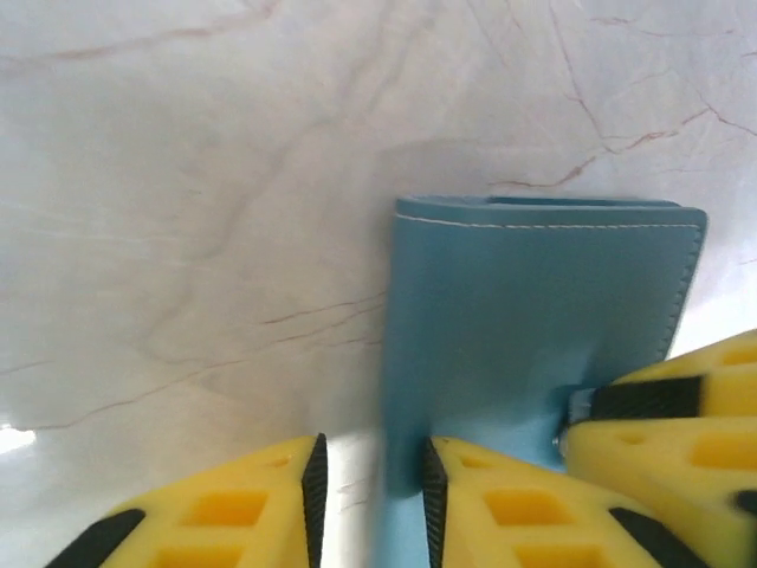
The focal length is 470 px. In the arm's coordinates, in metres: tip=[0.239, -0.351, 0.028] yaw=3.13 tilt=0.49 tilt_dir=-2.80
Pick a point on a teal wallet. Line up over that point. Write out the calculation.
Teal wallet: at (526, 301)
Spot straight below the gripper: (375, 460)
Error right in the image ≈ 0.027 m
Error up in the image ≈ 0.032 m
Image right, in the arm's axes = (cos(yaw), sin(yaw)) = (cos(3.13), sin(3.13)) = (-1.000, 0.012)
Image up, in the arm's axes = (-sin(yaw), cos(yaw)) = (-0.012, -1.000)
Move = error right × image right + error up × image up = 0.027 × (-1.000, 0.012) + 0.032 × (-0.012, -1.000) = (-0.027, -0.032) m
Goal = tip + move = (0.239, -0.351) + (-0.027, -0.032) = (0.212, -0.383) m
Distance to move = √((-0.027)² + (-0.032)²) = 0.042 m
Already lined up (within 0.02 m)? 0.042 ≥ 0.02, so no
